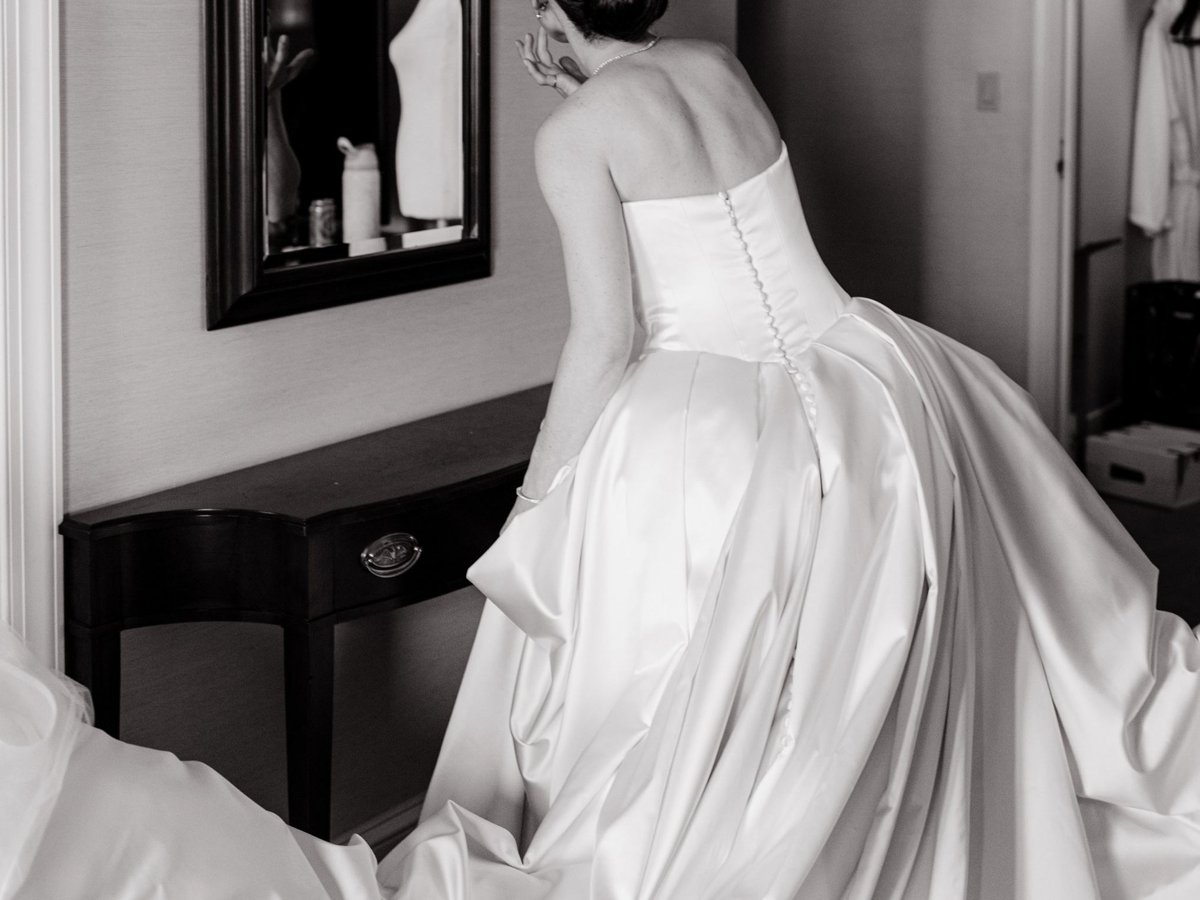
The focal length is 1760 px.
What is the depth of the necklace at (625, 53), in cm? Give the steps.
Edge pixels: (596, 70), (657, 42)
Real span ~ 9.6 cm
Span in pixels = sqrt((657 - 596)**2 + (70 - 42)**2) = 67 px
Depth = focal length * real span / span in pixels = 1760 * 9.6 / 67 = 252.2 cm
